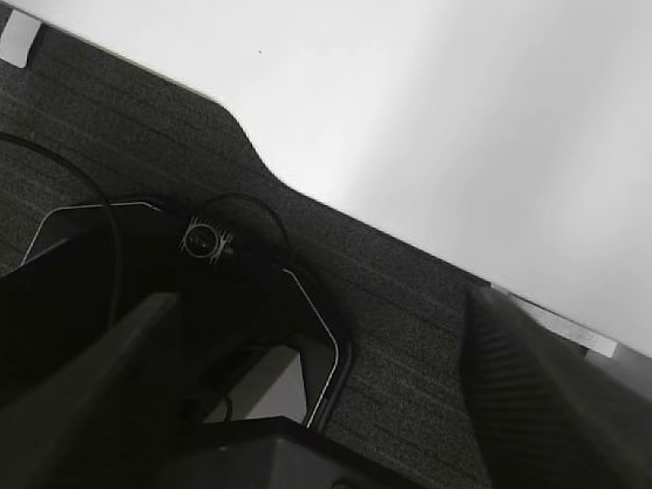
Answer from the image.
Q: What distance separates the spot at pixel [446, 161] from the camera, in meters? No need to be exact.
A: roughly 0.28 meters
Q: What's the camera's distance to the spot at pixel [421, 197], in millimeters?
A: roughly 287 millimeters
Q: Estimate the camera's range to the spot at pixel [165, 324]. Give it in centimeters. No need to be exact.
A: roughly 11 centimeters
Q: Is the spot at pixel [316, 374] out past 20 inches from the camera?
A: yes
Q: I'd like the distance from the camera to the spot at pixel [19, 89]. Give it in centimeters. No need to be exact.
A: roughly 100 centimeters
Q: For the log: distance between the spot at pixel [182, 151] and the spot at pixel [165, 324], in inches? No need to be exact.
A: roughly 35 inches
